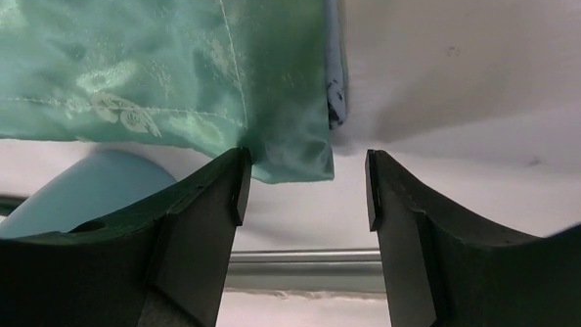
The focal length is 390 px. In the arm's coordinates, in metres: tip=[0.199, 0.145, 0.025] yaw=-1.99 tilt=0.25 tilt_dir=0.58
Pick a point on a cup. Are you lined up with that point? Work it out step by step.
Cup: at (99, 185)
Spot straight below the gripper: (310, 146)
Error right in the image ~ -0.097 m
Error up in the image ~ -0.030 m
Image right, in the arm's axes = (cos(yaw), sin(yaw)) = (cos(-1.99), sin(-1.99)) = (-0.407, -0.913)
Image up, in the arm's axes = (-sin(yaw), cos(yaw)) = (0.913, -0.407)
Move = error right * image right + error up * image up = -0.097 * (-0.407, -0.913) + (-0.030) * (0.913, -0.407) = (0.012, 0.101) m
Target = tip + move = (0.199, 0.145) + (0.012, 0.101) = (0.211, 0.246) m
Length of the move = sqrt(0.012**2 + 0.101**2) = 0.102 m
Lined up (within 0.02 m)? 0.102 >= 0.02, so no
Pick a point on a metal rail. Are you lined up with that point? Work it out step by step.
Metal rail: at (304, 269)
Spot straight below the gripper: (310, 146)
Error right in the image ~ -0.009 m
Error up in the image ~ -0.132 m
Image right, in the arm's axes = (cos(yaw), sin(yaw)) = (cos(-1.99), sin(-1.99)) = (-0.407, -0.913)
Image up, in the arm's axes = (-sin(yaw), cos(yaw)) = (0.913, -0.407)
Move = error right * image right + error up * image up = -0.009 * (-0.407, -0.913) + (-0.132) * (0.913, -0.407) = (-0.117, 0.062) m
Target = tip + move = (0.199, 0.145) + (-0.117, 0.062) = (0.082, 0.207) m
Length of the move = sqrt((-0.117)**2 + 0.062**2) = 0.132 m
Lined up (within 0.02 m)? 0.132 >= 0.02, so no
